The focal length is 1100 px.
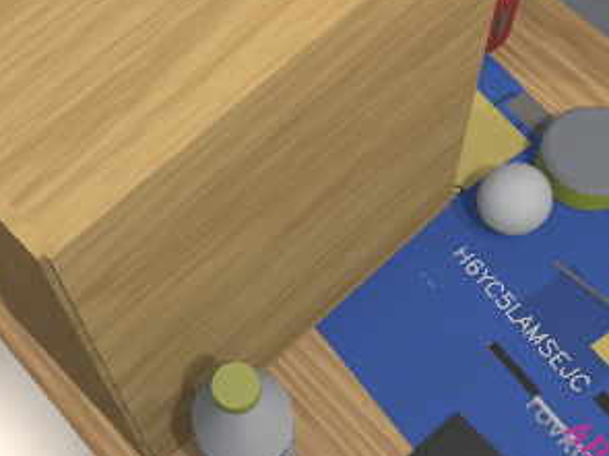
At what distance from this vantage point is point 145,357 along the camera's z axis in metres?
0.672

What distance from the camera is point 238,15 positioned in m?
0.564

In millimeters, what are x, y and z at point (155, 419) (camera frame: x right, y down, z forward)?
(-105, 136, 764)

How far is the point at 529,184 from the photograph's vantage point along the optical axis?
886 millimetres

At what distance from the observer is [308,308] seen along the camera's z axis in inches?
33.50

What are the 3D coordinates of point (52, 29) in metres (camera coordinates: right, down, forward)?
(-0.130, -0.102, 0.562)

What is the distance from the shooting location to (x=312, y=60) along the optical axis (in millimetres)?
570

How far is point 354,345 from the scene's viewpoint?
888mm

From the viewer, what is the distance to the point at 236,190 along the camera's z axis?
1.989 ft

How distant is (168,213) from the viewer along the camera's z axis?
56.3cm
